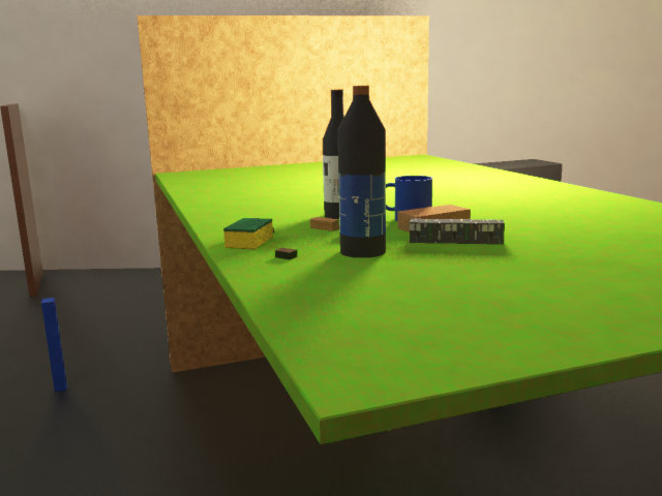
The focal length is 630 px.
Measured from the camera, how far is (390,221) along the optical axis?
1.477 meters

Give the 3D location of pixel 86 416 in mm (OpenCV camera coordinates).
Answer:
(-877, 606, 2263)

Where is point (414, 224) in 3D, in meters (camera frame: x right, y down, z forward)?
(0.166, -0.047, 1.271)

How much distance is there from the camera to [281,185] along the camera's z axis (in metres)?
2.033

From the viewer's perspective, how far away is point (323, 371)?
28.56 inches

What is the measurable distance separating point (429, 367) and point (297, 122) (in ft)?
6.324

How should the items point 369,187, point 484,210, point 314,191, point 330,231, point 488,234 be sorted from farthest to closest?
point 314,191
point 484,210
point 330,231
point 488,234
point 369,187

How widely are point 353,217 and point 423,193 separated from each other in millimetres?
327

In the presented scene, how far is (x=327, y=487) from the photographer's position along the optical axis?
6.051 feet

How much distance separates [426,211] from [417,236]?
0.131m

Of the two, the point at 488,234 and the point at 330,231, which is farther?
the point at 330,231

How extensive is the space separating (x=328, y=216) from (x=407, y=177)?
0.685ft

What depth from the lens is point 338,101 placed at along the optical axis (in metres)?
1.471

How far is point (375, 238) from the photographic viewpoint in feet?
3.868

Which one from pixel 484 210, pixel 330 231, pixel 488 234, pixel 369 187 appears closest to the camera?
pixel 369 187

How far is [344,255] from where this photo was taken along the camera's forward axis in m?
1.199

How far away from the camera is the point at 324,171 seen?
4.955 feet

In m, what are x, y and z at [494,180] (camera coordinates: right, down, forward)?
(0.519, -0.215, 2.021)

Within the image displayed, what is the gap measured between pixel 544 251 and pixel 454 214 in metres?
0.242

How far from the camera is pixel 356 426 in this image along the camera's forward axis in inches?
25.19

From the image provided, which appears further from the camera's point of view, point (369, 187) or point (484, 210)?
point (484, 210)

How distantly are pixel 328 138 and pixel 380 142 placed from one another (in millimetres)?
356

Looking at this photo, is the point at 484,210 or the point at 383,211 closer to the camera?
the point at 383,211
